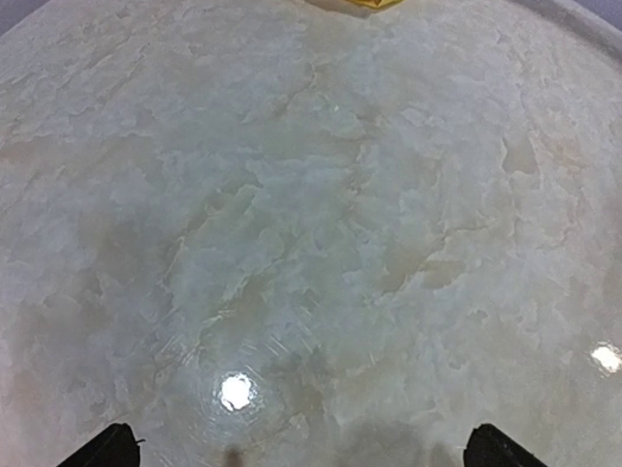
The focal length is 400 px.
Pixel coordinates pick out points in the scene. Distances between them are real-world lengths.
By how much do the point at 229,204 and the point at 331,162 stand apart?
0.066 m

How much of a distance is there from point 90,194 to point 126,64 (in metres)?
0.127

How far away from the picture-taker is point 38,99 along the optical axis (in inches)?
10.72

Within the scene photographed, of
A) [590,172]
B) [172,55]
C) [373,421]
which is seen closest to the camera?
[373,421]

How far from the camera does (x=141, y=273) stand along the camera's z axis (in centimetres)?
20.6

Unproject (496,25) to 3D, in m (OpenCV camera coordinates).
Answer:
(0.179, -0.200, 0.328)

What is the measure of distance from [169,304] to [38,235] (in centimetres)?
10.5

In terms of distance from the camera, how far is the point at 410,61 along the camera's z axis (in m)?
0.291

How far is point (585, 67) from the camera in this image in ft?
1.020

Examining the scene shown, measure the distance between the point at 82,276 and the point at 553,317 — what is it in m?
0.270

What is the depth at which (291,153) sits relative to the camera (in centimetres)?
24.4

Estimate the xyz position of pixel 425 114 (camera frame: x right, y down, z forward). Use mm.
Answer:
(79, -82, 263)

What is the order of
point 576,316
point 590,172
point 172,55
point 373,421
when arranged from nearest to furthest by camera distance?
point 373,421 → point 576,316 → point 590,172 → point 172,55

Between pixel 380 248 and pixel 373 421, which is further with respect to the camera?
pixel 380 248

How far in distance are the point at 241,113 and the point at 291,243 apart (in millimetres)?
102

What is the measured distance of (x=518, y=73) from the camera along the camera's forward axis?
0.294m

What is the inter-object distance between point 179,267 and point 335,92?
15.9cm

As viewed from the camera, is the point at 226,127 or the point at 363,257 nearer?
the point at 363,257

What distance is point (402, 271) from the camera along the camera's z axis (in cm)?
21.0

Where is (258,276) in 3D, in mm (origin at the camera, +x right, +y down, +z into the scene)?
(-27, 22, 208)

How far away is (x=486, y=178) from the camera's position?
0.240m

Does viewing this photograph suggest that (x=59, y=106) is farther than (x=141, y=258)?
Yes

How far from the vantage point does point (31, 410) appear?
0.167 metres
